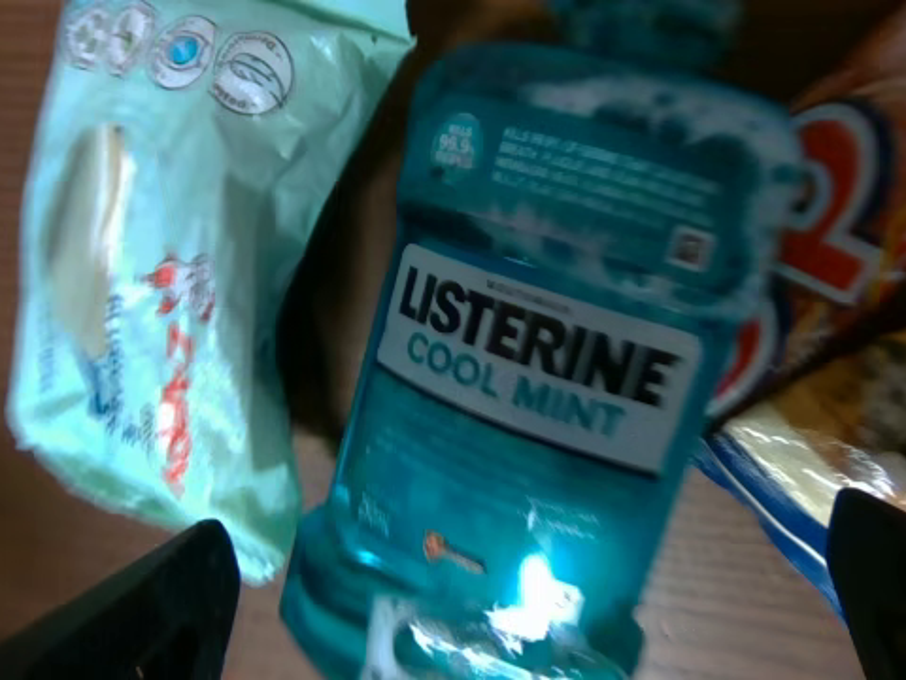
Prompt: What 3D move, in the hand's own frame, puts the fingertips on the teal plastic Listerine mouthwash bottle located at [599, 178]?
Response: 14 mm to the right / 54 mm up / 24 mm forward

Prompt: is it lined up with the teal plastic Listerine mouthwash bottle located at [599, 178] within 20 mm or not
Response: nope

